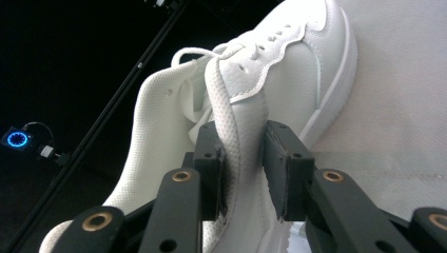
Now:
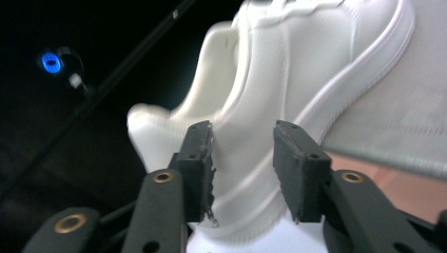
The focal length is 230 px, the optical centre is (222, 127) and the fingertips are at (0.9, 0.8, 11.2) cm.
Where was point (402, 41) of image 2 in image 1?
[353, 70]
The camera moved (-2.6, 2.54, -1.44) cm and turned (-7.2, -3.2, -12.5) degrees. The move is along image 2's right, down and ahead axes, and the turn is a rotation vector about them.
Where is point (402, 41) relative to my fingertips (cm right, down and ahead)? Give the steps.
Same point in image 1: (353, 70)
Lens distortion: small
Corrected for the turn = (353, 70) rotated by (7.2, 3.2, 12.5) degrees = (389, 70)
Shift in y = 70 - 41 = 29 px
Pixels from centre = 70 - 127 = -57 px
Depth = (focal length · move down - pixels from centre · move ahead) / shift = (230 · 2.54 - (-57) · (-1.44)) / 29 = (584.2 - 82.08) / 29 = 502.12 / 29 = 17.3 cm
Right of the camera ≈ 13.7 cm
Down from the camera ≈ -6.5 cm
From the fingertips = (right, down, depth) - fingertips = (13.7, -6.5, 17.3) - (0.9, 0.8, 11.2) = (12.8, -7.3, 6.1) cm
Between the fingers? no
